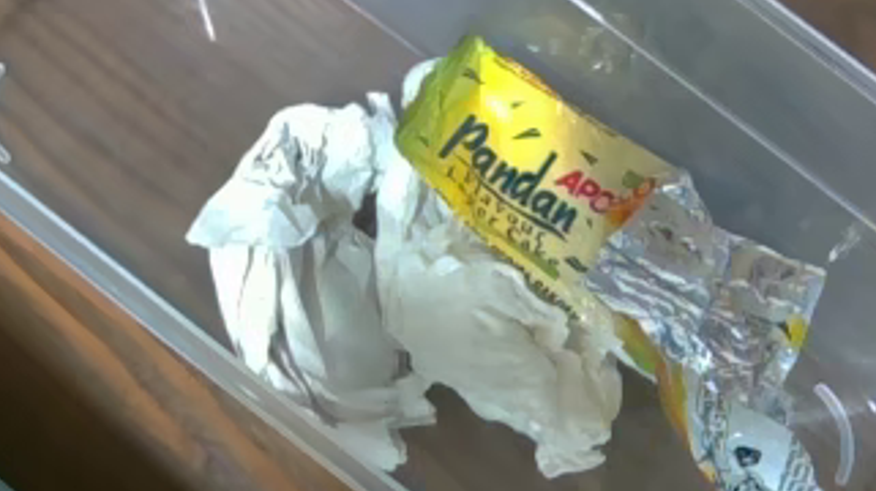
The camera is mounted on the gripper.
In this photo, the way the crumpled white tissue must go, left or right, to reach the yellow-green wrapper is right.
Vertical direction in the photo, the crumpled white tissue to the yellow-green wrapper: up.
